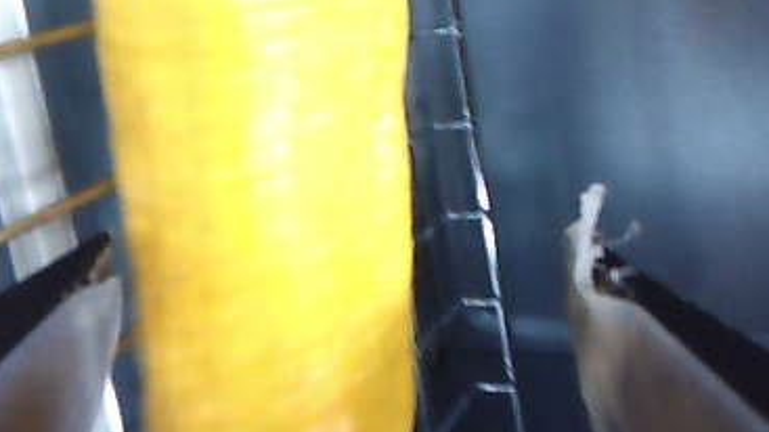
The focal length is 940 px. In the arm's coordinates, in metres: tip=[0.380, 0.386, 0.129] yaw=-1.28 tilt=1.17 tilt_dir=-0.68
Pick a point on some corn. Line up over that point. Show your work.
Corn: pixel (260, 166)
Spot straight below the gripper: (348, 259)
Error right in the picture ~ -0.014 m
Error up in the picture ~ 0.013 m
Picture right, in the arm's axes = (cos(yaw), sin(yaw)) = (cos(-1.28), sin(-1.28)) = (0.287, -0.958)
Picture up, in the arm's axes = (-sin(yaw), cos(yaw)) = (0.958, 0.287)
Move = error right * picture right + error up * picture up = -0.014 * (0.287, -0.958) + 0.013 * (0.958, 0.287) = (0.008, 0.017) m
Goal = tip + move = (0.380, 0.386) + (0.008, 0.017) = (0.388, 0.403) m
Length of the move = sqrt(0.008**2 + 0.017**2) = 0.019 m
Lined up to begin with (within 0.02 m)? 0.019 < 0.02, so yes
